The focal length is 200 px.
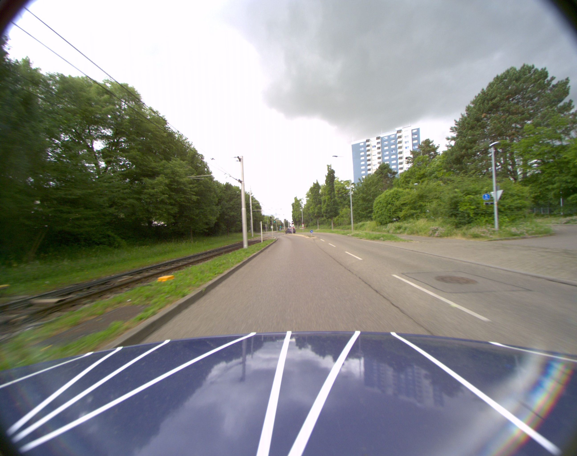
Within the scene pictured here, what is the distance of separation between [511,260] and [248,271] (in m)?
10.1

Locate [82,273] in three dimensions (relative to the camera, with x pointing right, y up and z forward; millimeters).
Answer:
(-9989, -2090, 9760)

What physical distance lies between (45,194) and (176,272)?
970 centimetres

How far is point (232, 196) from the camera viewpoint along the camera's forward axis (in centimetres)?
3635

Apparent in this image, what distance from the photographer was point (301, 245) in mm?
18404

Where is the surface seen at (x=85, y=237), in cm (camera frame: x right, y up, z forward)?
(-1635, -59, 1621)

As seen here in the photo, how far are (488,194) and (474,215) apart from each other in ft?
5.96

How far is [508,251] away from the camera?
9.17 meters

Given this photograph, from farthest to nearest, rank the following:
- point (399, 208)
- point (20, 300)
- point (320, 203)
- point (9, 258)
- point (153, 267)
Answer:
point (320, 203), point (399, 208), point (9, 258), point (153, 267), point (20, 300)

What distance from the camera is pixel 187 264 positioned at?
10781mm

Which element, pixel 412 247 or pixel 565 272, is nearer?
pixel 565 272

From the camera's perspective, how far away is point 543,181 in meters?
22.9

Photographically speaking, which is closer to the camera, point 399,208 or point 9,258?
point 9,258

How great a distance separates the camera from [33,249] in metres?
13.5

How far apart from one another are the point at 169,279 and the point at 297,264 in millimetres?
5059

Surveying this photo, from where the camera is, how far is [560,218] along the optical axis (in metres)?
20.2

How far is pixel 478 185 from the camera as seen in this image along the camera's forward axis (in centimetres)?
1472

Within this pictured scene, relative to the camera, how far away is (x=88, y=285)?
7.89 metres

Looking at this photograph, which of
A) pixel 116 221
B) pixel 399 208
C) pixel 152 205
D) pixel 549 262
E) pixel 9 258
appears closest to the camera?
pixel 549 262

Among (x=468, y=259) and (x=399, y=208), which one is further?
(x=399, y=208)

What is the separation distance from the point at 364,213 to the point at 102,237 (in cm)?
3804

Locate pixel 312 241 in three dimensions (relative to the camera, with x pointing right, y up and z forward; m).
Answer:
(2.38, -1.24, 21.49)

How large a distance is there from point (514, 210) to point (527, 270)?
1119 centimetres
